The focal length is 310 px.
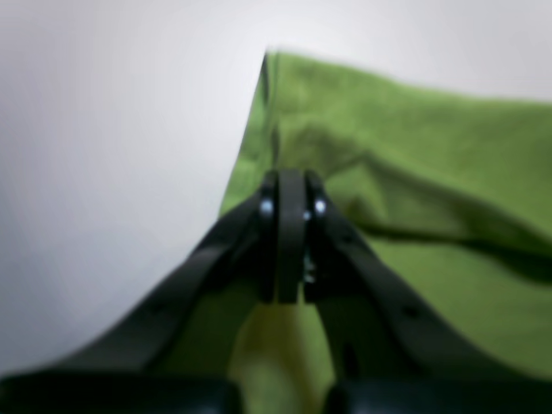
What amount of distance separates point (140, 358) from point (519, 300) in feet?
0.615

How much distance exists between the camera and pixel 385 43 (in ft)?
0.581

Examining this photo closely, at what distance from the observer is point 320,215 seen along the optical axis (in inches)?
3.70

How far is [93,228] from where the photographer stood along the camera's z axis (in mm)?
164

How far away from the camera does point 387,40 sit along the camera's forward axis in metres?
0.178

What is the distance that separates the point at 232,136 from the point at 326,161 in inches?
2.07

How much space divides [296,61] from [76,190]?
135 millimetres

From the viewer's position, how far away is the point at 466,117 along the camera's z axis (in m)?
0.165

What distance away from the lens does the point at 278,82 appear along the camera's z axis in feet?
0.534

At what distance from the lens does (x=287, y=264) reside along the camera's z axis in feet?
0.317

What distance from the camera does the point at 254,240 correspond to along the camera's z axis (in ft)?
0.297

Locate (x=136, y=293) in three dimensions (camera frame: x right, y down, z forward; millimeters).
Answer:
(-70, 43, 158)

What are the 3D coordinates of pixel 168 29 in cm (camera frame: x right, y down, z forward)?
(-6.2, -10.3, 18.2)

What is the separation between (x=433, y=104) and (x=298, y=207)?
118 mm

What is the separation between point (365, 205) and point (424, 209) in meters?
0.031

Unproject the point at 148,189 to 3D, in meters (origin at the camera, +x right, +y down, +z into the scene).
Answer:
(-0.067, -0.009, 0.166)

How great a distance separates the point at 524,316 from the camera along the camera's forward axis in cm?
15.9

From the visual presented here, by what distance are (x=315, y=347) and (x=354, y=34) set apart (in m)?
0.171
